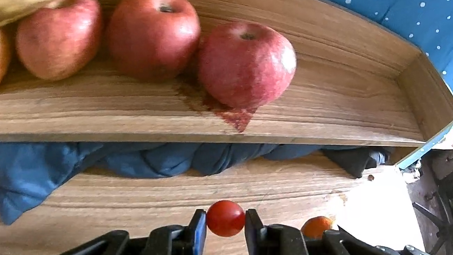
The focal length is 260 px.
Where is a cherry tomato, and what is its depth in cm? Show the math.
Position in the image: (225, 218)
Opposite edges: (225, 200), (225, 237)
Span in pixels = 237 - 200 = 37 px
Real span ≈ 2.0 cm
Distance from the camera = focal length × real span / span in pixels = 260 × 2.0 / 37 = 14.1 cm
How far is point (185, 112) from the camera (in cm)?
17.6
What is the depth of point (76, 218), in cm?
17.8
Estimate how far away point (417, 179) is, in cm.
131.4
